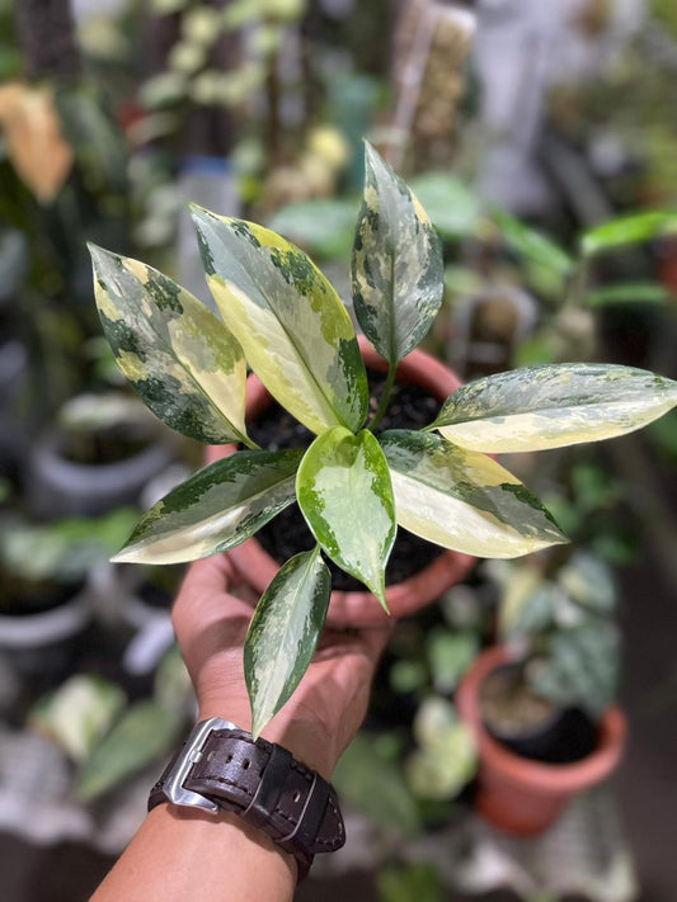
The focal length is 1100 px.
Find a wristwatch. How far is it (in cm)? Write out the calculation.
Position in the image: (253, 788)
Endpoints: (179, 752), (344, 834)
Size in the image = sqrt((344 - 179)^2 + (834 - 752)^2) = 184 px
Physical size ≈ 6.3 cm
Distance from the camera = focal length * physical size / size in the image = 1100 * 6.3 / 184 = 37.7 cm
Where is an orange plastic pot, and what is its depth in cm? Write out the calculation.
Position in the image: (400, 591)
Endpoints: (355, 624), (372, 348)
Size in the image = sqrt((372 - 355)^2 + (624 - 348)^2) = 277 px
Physical size ≈ 10.7 cm
Distance from the camera = focal length * physical size / size in the image = 1100 * 10.7 / 277 = 42.5 cm
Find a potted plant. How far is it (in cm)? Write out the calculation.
Position in the image: (545, 694)
Endpoints: (522, 834), (576, 552)
Size in the image = sqrt((576 - 522)^2 + (834 - 552)^2) = 287 px
Physical size ≈ 17.6 cm
Distance from the camera = focal length * physical size / size in the image = 1100 * 17.6 / 287 = 67.5 cm
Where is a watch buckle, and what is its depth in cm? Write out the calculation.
Position in the image: (188, 761)
Endpoints: (180, 804), (211, 717)
Size in the image = sqrt((211 - 180)^2 + (804 - 717)^2) = 92 px
Physical size ≈ 3.2 cm
Distance from the camera = focal length * physical size / size in the image = 1100 * 3.2 / 92 = 38.3 cm
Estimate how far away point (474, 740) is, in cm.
68.5
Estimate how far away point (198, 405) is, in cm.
39.2
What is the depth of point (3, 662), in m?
0.790
